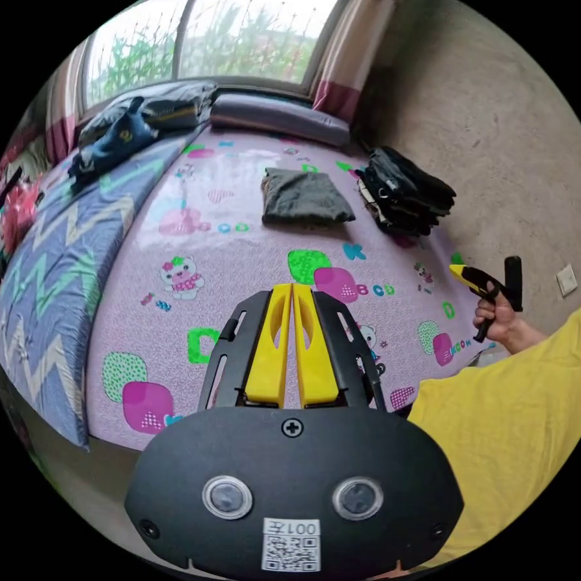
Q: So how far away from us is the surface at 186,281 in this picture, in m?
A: Somewhere near 0.495 m.
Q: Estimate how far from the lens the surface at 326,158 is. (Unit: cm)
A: Roughly 105.3 cm.
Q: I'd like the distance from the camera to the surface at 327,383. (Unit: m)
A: Looks like 0.067 m.
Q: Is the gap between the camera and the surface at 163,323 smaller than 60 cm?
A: yes
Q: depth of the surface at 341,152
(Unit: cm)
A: Looks like 118.6 cm.
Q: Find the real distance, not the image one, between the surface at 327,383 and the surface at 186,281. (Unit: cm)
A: My estimate is 54.0 cm.
